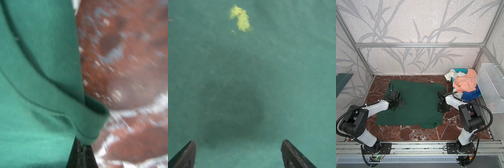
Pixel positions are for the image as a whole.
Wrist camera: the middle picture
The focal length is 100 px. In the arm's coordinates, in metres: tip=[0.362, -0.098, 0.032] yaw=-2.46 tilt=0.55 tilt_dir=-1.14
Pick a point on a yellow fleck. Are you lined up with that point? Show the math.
Yellow fleck: at (241, 18)
Going straight down, the gripper lands at: (234, 137)
Offset right in the image ~ 0.007 m
Offset up in the image ~ 0.129 m
Image right, in the arm's axes = (cos(yaw), sin(yaw)) = (cos(-2.46), sin(-2.46)) = (-0.777, -0.630)
Image up, in the arm's axes = (-sin(yaw), cos(yaw)) = (0.630, -0.777)
Move = offset right * image right + offset up * image up = 0.007 * (-0.777, -0.630) + 0.129 * (0.630, -0.777) = (0.076, -0.105) m
Goal = tip + move = (0.362, -0.098) + (0.076, -0.105) = (0.438, -0.203) m
Distance to move = sqrt(0.076**2 + (-0.105)**2) = 0.130 m
Lined up (within 0.02 m)? 0.130 >= 0.02, so no
